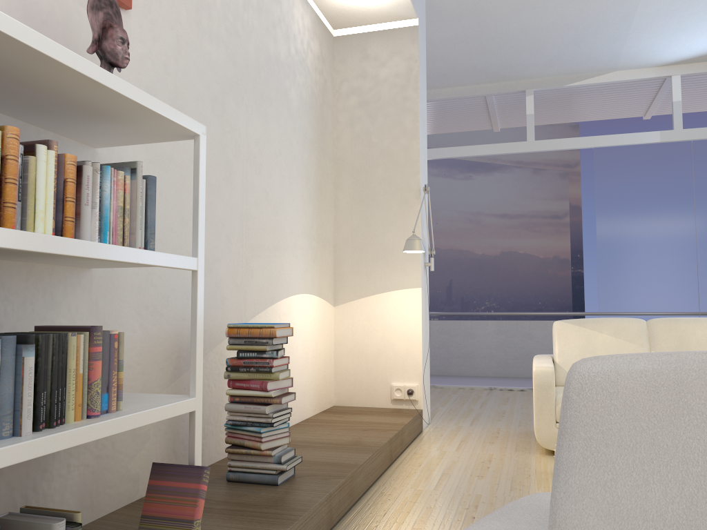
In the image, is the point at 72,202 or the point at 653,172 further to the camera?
the point at 653,172

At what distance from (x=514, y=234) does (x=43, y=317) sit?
1191 centimetres

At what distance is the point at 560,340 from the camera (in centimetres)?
446

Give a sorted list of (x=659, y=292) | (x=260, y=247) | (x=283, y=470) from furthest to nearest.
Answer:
(x=659, y=292) > (x=260, y=247) > (x=283, y=470)

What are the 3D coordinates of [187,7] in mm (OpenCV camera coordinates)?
(-785, -1216, 2894)

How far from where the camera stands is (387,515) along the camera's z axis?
2.73 m

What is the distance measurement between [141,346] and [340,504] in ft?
3.59

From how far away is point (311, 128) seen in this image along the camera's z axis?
14.7 feet

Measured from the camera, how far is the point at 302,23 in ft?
14.3

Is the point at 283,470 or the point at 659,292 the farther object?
the point at 659,292

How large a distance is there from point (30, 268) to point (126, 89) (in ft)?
2.23

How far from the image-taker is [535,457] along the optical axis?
12.5 feet

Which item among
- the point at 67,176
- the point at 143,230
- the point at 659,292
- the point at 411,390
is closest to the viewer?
the point at 67,176

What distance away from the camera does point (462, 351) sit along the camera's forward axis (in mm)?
8234

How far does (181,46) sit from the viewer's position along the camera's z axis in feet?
9.32

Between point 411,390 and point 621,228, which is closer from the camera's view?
point 411,390

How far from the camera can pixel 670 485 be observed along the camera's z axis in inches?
30.9

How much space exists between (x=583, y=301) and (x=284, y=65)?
11.9 metres

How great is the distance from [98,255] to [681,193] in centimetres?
660

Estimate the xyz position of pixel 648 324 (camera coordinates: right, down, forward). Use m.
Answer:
(2.11, 0.42, 4.38)

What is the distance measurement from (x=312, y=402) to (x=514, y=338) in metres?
4.40

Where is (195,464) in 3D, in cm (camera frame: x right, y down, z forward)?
(-52, 66, 201)

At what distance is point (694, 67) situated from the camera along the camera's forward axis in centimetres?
664
